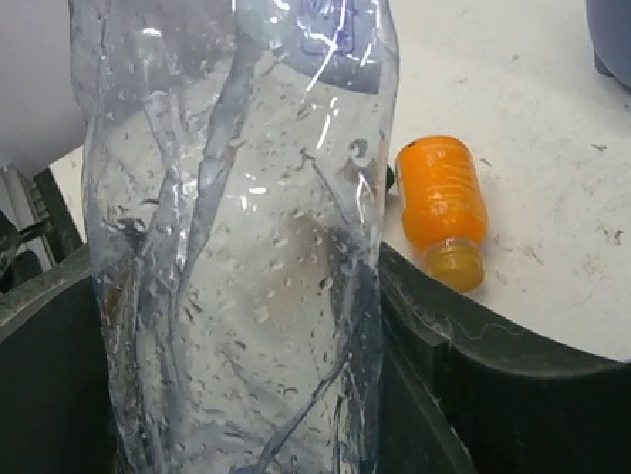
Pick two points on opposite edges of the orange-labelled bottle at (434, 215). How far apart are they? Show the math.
Real size ≈ 6.2 cm
Edges: (402, 219), (485, 209)
Apparent size = √((485 - 402)² + (219 - 209)²) = 84 px
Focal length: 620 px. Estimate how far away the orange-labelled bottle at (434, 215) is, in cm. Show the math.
Distance from the camera = focal length × real size / apparent size = 620 × 6.2 / 84 = 45.8 cm
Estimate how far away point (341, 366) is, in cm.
8.4
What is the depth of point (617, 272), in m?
0.43
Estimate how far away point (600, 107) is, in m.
0.55
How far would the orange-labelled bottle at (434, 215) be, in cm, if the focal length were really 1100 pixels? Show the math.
Distance from the camera = focal length × real size / apparent size = 1100 × 6.2 / 84 = 81.2 cm
